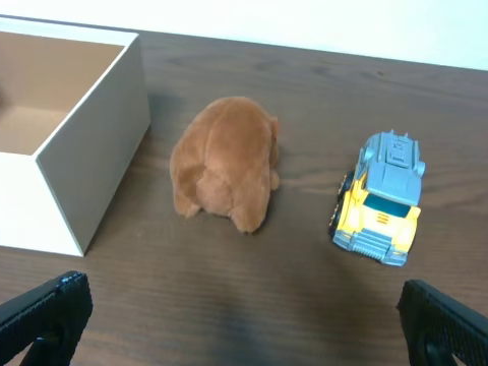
**Should the robot move its gripper left or right to line up with the box at (36,116)?**
left

**the spot where the brown plush toy at (226,151) is: what camera-relative move (left/right, up/down, forward/back) gets the box at (36,116) there? Use millimetres.**
right by 222; down by 52; back by 128

